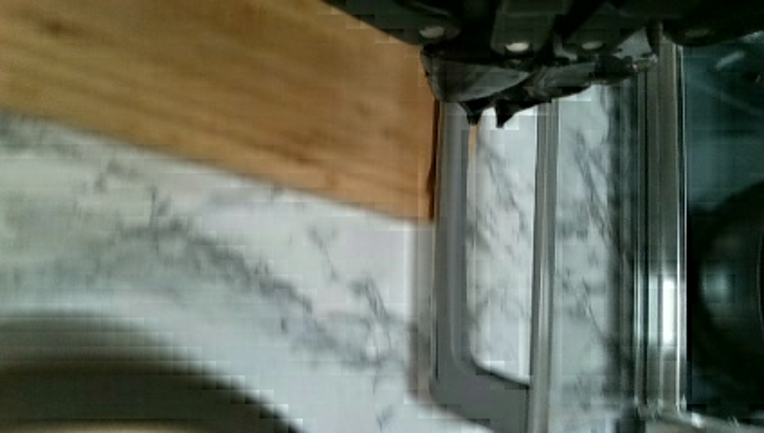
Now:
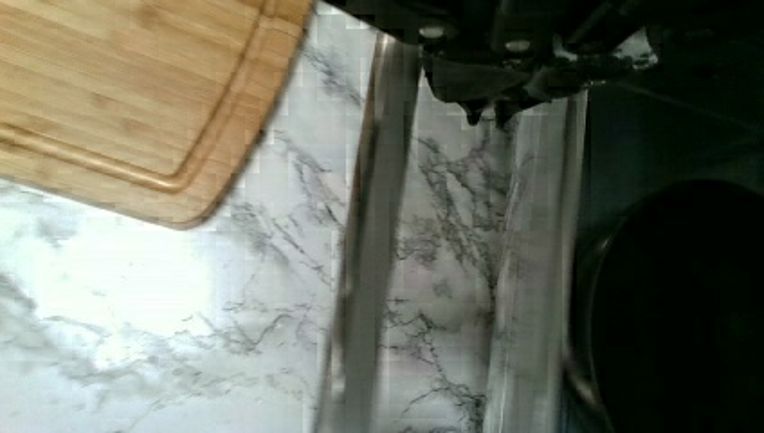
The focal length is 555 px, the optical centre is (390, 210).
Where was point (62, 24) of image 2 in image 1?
[323, 28]
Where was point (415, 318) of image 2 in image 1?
[579, 285]
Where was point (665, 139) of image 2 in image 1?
[726, 128]
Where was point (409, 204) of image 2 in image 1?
[570, 190]
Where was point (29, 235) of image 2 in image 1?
[303, 243]
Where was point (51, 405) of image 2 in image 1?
[341, 399]
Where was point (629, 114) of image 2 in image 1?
[707, 108]
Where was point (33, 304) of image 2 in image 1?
[315, 309]
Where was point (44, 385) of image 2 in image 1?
[334, 383]
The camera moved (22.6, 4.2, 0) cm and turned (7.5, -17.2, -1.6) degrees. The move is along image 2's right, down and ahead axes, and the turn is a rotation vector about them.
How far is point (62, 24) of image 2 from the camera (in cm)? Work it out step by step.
Same point in image 1: (323, 28)
Lens distortion: small
With the camera's turn undone = (323, 28) rotated by (-7.5, 17.2, 1.6) degrees = (495, 105)
Shift in x = 495 − 62 = 433 px
Pixels from centre = 495 − 390 = 105 px
Depth = (focal length × move right − pixels from centre × move ahead) / shift = (555 × 22.6 − 105 × 0) / 433 = (12543 − 0) / 433 = 12543 / 433 = 29.0 cm
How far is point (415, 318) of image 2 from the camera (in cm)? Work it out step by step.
Same point in image 1: (579, 285)
Lens distortion: small
With the camera's turn undone = (579, 285) rotated by (-7.5, 17.2, 1.6) degrees = (800, 390)
Shift in x = 800 − 415 = 385 px
Pixels from centre = 800 − 390 = 410 px
Depth = (focal length × move right − pixels from centre × move ahead) / shift = (555 × 22.6 − 410 × 0) / 385 = (12543 − 0) / 385 = 12543 / 385 = 32.6 cm
